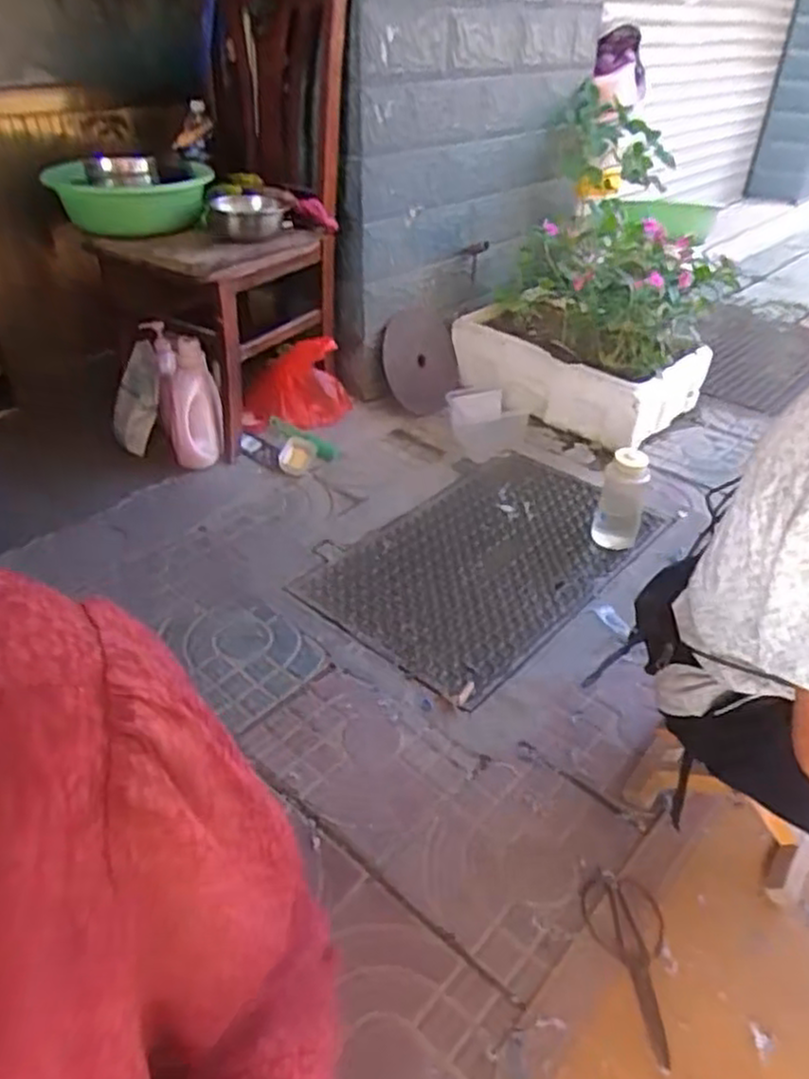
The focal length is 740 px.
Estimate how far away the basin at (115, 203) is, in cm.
149.3
